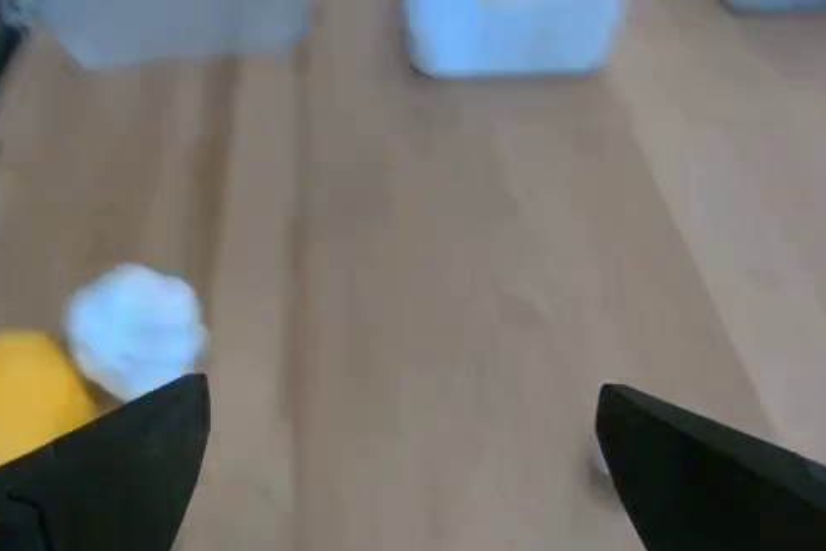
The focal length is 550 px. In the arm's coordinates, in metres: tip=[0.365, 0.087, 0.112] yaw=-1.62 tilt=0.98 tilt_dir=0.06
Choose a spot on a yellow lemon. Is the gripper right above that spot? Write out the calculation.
Yellow lemon: at (16, 396)
Going straight down, the gripper lands at: (438, 532)
Gap right in the picture ≈ -0.154 m
Gap up in the picture ≈ 0.042 m
Picture right, in the arm's axes = (cos(yaw), sin(yaw)) = (cos(-1.62), sin(-1.62)) = (-0.049, -0.999)
Picture up, in the arm's axes = (-sin(yaw), cos(yaw)) = (0.999, -0.049)
Move = gap right · picture right + gap up · picture up = -0.154 · (-0.049, -0.999) + 0.042 · (0.999, -0.049) = (0.050, 0.152) m
Goal = tip + move = (0.365, 0.087) + (0.050, 0.152) = (0.415, 0.239) m
Distance to move = √(0.050² + 0.152²) = 0.160 m
Lined up (within 0.02 m)? 0.160 ≥ 0.02, so no
